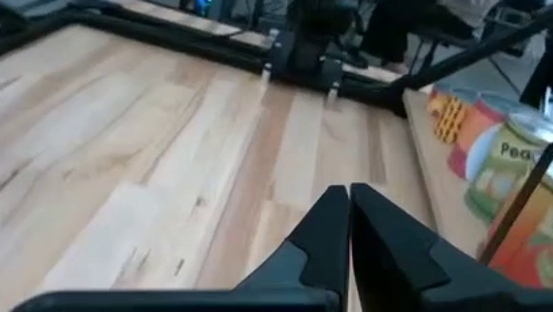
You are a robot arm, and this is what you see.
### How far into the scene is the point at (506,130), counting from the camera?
382 mm

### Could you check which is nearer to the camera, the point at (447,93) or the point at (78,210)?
the point at (78,210)

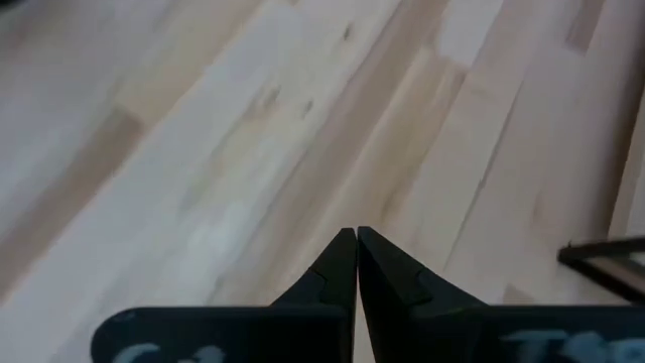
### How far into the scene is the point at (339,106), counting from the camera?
248 mm

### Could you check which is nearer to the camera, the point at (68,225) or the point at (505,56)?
the point at (68,225)

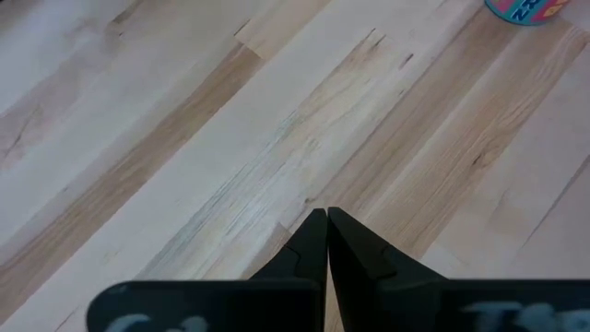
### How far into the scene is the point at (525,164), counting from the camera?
205 mm

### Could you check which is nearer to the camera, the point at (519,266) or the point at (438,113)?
the point at (519,266)

